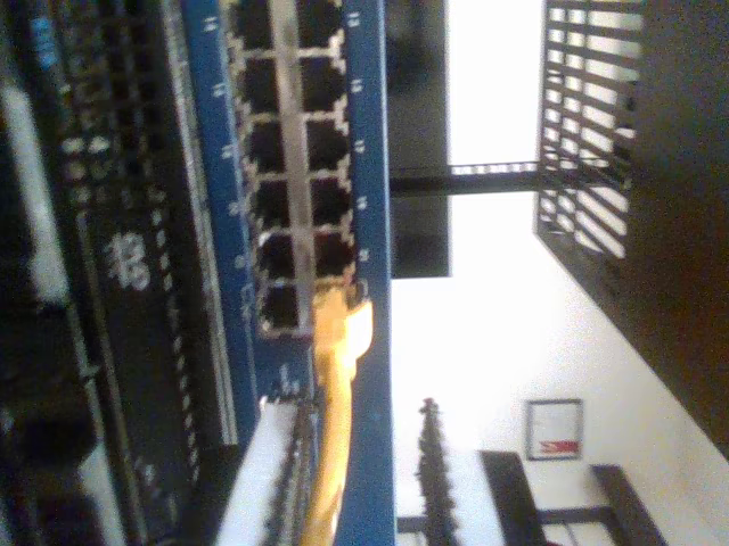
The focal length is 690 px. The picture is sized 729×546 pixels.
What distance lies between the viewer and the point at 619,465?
10.932 ft

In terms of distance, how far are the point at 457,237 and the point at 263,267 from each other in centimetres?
285.6

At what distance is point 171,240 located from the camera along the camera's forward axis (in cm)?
16.1

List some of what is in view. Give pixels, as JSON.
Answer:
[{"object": "thin yellow-orange network cable", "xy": [335, 398]}]

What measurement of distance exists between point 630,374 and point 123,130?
3.303 meters

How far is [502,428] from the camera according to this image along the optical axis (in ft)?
10.895

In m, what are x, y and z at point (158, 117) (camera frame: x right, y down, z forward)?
(-0.046, -0.033, 0.151)

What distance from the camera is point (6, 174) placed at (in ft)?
0.490

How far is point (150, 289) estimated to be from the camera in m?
0.165

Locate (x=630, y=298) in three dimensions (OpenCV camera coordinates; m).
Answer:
(0.149, 0.016, 0.404)

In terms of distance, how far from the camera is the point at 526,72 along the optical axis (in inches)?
83.23

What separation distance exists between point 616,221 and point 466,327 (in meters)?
2.738

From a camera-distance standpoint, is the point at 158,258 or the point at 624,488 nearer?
the point at 158,258

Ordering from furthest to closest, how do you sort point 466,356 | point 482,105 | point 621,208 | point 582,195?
1. point 466,356
2. point 482,105
3. point 582,195
4. point 621,208

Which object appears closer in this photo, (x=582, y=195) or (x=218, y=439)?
(x=218, y=439)

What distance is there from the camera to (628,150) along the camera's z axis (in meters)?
0.397

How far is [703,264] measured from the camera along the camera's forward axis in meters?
0.318

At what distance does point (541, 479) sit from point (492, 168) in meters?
2.800
